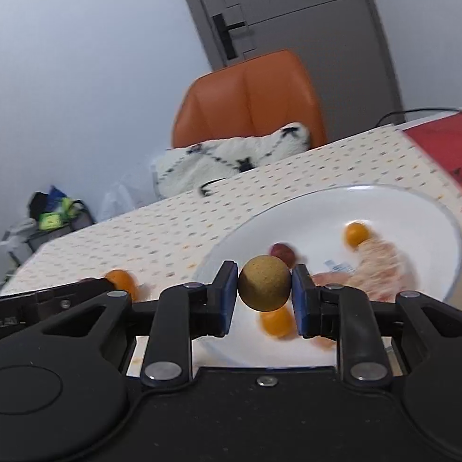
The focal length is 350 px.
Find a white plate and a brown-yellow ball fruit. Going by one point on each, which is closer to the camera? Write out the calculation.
White plate: at (310, 223), depth ≈ 33.5 cm
Brown-yellow ball fruit: at (263, 277), depth ≈ 12.4 cm
Comparison: 12.4 < 33.5
Closer to the camera: brown-yellow ball fruit
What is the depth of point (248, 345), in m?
0.232
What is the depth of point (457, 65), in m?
1.065
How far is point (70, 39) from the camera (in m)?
1.577
